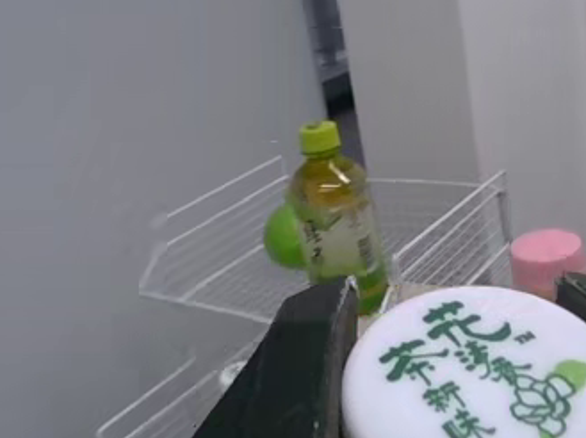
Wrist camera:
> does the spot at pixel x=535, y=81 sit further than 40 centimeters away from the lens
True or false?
true
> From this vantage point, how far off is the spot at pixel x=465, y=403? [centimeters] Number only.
6.9
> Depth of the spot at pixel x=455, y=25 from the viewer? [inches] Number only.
30.9
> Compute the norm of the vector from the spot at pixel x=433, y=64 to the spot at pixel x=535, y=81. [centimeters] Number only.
15.4
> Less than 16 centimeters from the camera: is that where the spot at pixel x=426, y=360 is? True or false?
true
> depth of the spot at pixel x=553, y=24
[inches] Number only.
35.0
